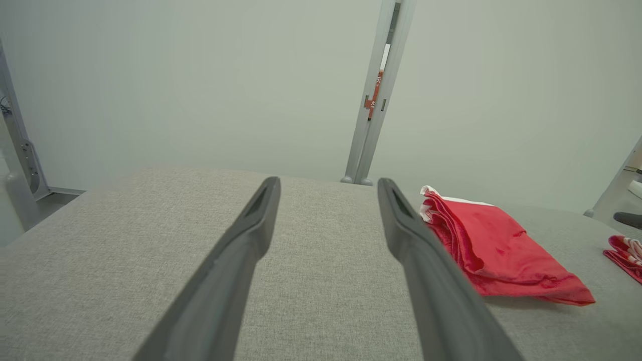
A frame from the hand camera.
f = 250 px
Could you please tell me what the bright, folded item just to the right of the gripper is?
It is a folded piece of red fabric with some white on it.
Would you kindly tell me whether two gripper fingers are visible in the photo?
Yes, they are.
Estimate how far from the lens the red garment at x=494, y=248 is. Answer in a sentence.
The red garment at x=494, y=248 lies at roughly 280 mm from the camera.
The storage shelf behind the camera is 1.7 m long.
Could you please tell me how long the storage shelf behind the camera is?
The storage shelf is 1.7 m long.
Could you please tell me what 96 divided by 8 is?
It is 12.
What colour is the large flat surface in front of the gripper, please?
The surface is grey.
